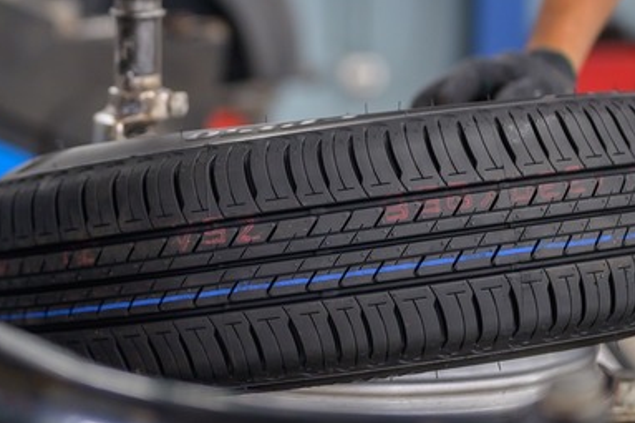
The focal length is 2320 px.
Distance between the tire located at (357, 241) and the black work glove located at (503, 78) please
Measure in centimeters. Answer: approximately 45.6 cm
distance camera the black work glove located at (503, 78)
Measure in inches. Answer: approximately 82.9 in
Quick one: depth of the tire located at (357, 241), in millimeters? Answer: approximately 1708 mm
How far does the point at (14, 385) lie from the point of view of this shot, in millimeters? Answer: approximately 1303 mm
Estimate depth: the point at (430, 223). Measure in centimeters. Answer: approximately 170.8 cm
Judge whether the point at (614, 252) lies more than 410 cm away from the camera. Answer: no
